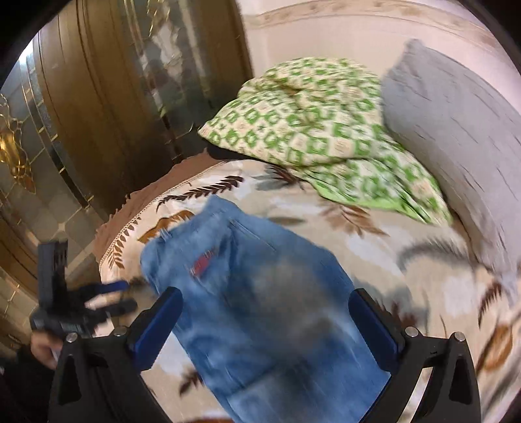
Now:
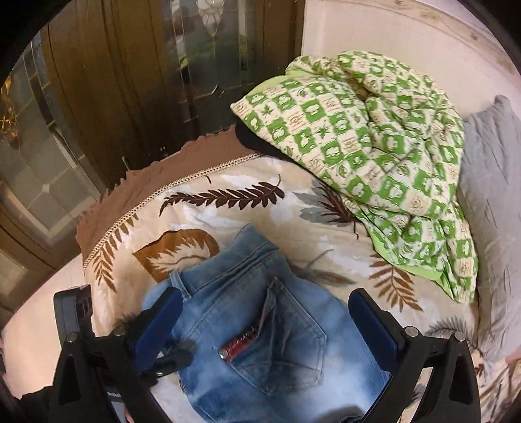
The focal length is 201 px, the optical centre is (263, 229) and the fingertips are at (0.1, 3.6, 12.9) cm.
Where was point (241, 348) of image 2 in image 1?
[205, 266]
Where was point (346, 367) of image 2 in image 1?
[298, 271]
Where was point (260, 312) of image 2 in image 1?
[219, 240]
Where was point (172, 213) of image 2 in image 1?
[164, 208]
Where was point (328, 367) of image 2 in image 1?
[280, 272]
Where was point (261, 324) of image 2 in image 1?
[221, 247]
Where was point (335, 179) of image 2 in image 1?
[277, 156]
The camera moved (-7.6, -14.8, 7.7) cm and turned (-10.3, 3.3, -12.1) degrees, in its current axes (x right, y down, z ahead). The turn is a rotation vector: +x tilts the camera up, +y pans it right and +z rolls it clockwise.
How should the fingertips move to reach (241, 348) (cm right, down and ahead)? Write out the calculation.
In image 1: (205, 266)
Lens distortion: too large to triangulate
Depth by eye: about 18.9 cm
Right of the camera: about -2.4 cm
Down from the camera: about 12.8 cm
From the fingertips = (right, down, depth) - fingertips = (-2.4, 12.8, 18.9) - (0.1, 3.6, 12.9) = (-2.5, 9.2, 6.0) cm
Would closing now pinch that exact spot? no
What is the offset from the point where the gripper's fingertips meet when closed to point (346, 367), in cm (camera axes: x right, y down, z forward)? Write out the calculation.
In image 1: (298, 271)
Lens distortion: too large to triangulate
Depth by eye: about 17.7 cm
Right of the camera: about 9.6 cm
Down from the camera: about 16.0 cm
From the fingertips = (right, down, depth) - fingertips = (9.6, 16.0, 17.7) - (0.1, 3.6, 12.9) = (9.5, 12.4, 4.8) cm
Would closing now pinch that exact spot? no
